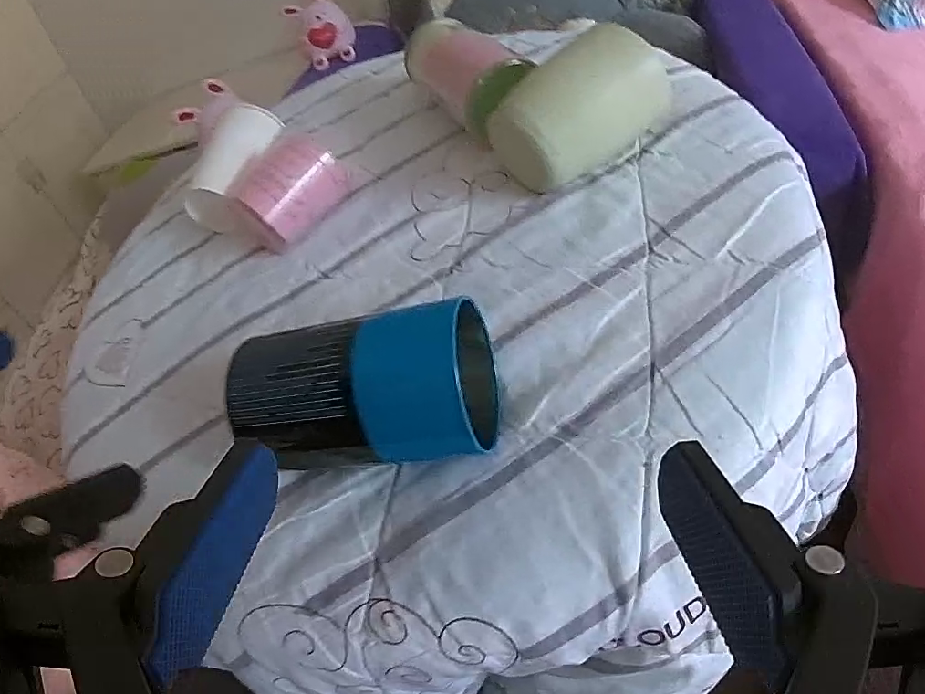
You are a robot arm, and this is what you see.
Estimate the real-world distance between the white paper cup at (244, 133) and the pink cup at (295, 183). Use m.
About 0.097 m apart.

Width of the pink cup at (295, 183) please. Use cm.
I'd put it at 7.4 cm.

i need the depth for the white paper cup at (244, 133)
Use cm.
It's roughly 40.9 cm from the lens.

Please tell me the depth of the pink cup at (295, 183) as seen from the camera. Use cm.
Close to 35.7 cm.

